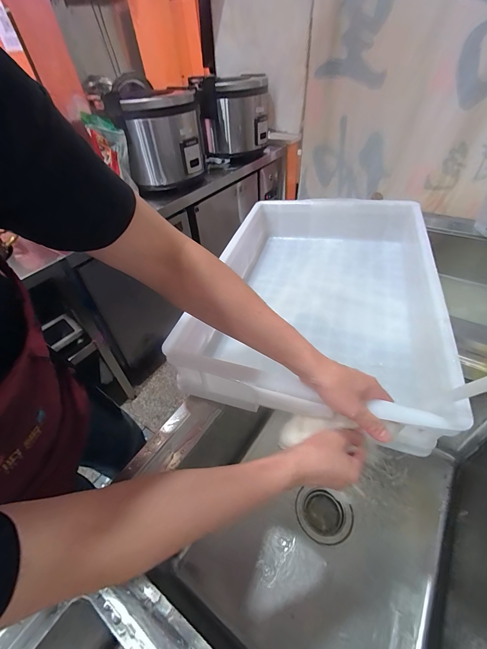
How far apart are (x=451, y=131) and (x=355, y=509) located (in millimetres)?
1505

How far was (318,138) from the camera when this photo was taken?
155.8 centimetres

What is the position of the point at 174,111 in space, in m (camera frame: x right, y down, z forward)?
(-0.269, -0.832, 1.117)

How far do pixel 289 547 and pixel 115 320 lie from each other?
1.032 m

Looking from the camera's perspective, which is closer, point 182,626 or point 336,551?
point 182,626

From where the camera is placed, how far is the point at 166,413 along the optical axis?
1.364 m

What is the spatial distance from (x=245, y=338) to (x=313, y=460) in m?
0.168

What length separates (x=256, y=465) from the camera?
32.9 centimetres

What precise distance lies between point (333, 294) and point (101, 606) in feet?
2.083

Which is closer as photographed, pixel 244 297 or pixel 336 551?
pixel 244 297

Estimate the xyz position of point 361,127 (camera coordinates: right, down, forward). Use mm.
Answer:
(561, -938, 1361)

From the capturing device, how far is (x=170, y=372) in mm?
1524

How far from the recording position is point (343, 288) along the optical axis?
0.674 m

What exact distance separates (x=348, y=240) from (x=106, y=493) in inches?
30.89

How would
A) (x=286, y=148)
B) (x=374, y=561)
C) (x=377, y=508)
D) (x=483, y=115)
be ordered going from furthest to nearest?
(x=286, y=148), (x=483, y=115), (x=377, y=508), (x=374, y=561)

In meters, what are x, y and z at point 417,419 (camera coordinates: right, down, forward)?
(0.210, 0.114, 0.345)

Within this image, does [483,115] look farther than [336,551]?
Yes

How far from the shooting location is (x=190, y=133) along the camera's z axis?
118.4 cm

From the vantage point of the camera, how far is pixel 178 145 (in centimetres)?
118.0

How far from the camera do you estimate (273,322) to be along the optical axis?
34.8 cm

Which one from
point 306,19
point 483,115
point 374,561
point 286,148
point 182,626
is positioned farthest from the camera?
point 286,148

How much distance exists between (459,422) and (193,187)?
1397mm

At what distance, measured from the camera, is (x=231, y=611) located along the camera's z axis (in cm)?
47.3
